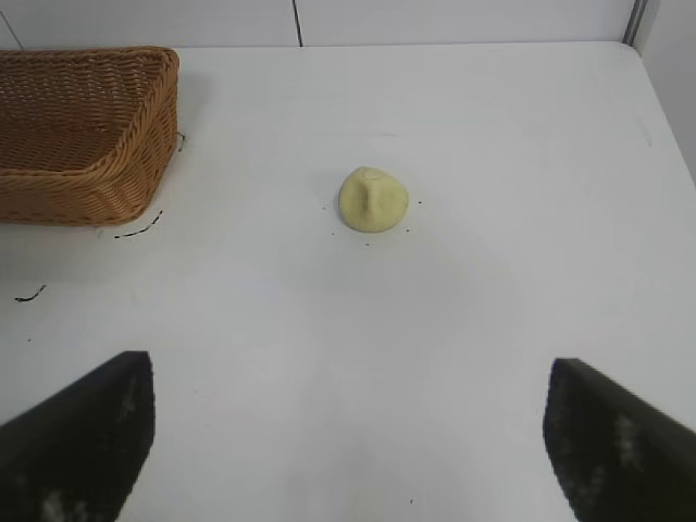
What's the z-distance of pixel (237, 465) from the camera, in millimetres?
approximately 350 millimetres
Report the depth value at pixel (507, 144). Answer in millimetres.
approximately 561 millimetres
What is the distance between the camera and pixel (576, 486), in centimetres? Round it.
approximately 11 centimetres
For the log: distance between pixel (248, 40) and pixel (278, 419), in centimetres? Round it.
approximately 52 centimetres
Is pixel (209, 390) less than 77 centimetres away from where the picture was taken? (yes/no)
yes
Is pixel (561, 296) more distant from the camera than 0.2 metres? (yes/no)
yes
